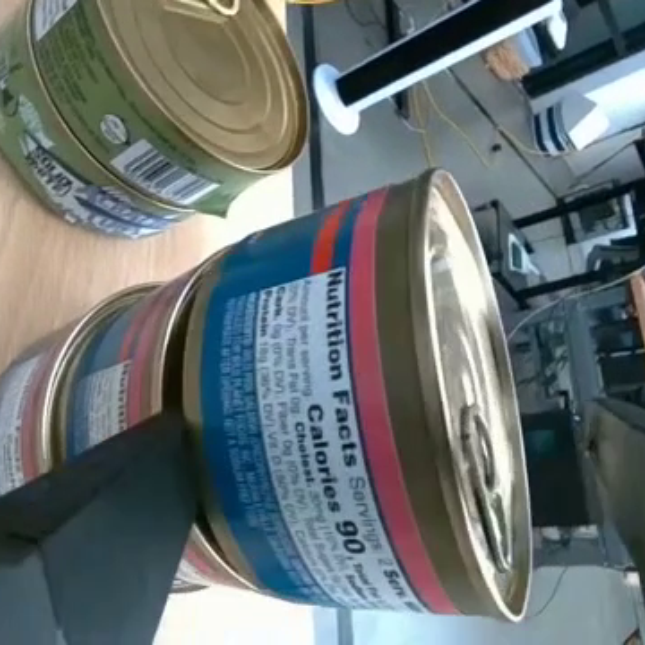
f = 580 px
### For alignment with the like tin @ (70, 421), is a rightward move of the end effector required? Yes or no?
no

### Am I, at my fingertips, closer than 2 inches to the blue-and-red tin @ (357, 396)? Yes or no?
yes

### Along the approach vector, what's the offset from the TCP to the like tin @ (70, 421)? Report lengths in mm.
19

